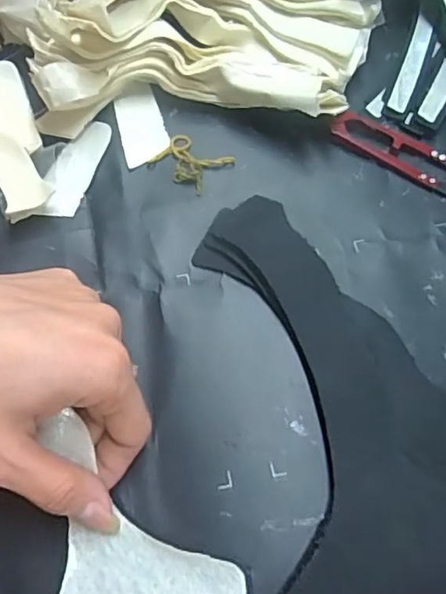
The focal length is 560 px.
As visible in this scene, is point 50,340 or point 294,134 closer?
point 50,340

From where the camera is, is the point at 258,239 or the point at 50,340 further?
the point at 258,239

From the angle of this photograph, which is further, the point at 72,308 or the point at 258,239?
the point at 258,239

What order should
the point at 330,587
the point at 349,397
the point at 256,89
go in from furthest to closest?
the point at 256,89 → the point at 349,397 → the point at 330,587

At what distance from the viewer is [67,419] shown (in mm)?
251

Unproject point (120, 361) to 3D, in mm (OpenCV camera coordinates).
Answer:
(-41, 24, 226)

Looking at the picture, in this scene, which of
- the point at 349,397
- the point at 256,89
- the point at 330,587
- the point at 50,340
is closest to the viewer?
the point at 50,340

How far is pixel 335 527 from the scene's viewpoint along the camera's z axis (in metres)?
0.253

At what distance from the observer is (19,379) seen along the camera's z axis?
0.211m

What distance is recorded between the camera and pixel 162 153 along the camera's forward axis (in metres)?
0.317

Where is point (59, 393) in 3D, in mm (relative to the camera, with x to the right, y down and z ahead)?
(-62, 35, 217)

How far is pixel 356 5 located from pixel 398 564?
293 mm

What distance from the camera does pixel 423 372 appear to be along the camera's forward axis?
282 mm

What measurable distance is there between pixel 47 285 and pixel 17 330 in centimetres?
3.4

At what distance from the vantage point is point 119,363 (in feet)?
0.740

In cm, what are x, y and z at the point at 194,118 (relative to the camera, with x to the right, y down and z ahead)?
(-1.7, -11.0, 32.8)

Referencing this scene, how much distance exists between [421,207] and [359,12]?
0.128 metres

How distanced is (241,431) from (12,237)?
158 mm

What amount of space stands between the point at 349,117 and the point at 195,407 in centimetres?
18.3

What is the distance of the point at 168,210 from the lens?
0.307 meters

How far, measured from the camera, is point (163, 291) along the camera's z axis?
0.293 metres

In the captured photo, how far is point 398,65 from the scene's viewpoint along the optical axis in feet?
1.110
